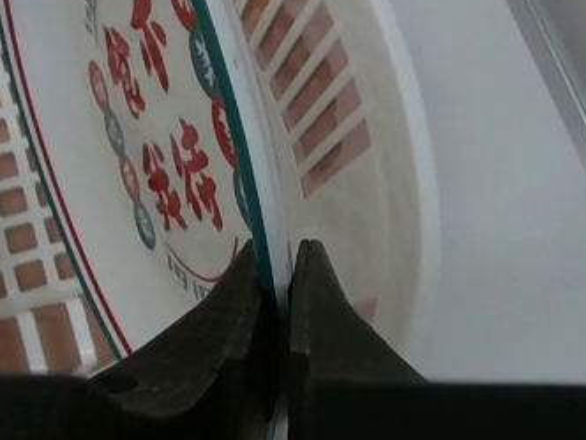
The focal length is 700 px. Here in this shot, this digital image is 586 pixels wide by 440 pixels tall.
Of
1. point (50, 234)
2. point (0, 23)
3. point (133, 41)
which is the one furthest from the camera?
point (50, 234)

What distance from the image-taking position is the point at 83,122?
9.65 inches

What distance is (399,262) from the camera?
11.96 inches

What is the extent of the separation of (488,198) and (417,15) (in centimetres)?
15.0

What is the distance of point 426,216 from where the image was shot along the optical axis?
0.963 ft

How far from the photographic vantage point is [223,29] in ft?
0.39

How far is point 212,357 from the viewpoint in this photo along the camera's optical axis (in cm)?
8.5

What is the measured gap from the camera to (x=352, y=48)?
33.5 cm

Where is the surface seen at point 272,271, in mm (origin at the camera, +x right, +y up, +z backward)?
(-3, -9, -120)

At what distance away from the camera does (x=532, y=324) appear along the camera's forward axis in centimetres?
48.0

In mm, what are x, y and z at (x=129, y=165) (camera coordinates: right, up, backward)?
(-53, 18, -227)

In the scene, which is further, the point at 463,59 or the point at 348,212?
the point at 463,59

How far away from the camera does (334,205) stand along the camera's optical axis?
1.251 ft

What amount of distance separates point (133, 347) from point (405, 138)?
0.474 feet

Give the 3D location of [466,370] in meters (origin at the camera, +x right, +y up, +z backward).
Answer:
(0.114, -0.098, -0.460)

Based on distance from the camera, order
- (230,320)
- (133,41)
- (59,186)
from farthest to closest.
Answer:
(59,186), (133,41), (230,320)

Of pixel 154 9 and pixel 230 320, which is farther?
pixel 154 9

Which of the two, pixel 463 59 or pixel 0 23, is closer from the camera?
pixel 0 23

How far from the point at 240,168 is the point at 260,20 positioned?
11.94 inches

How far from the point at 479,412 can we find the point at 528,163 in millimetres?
509

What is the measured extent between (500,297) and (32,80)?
346 mm

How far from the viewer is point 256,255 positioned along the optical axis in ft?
0.42

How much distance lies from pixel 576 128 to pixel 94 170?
0.42 meters
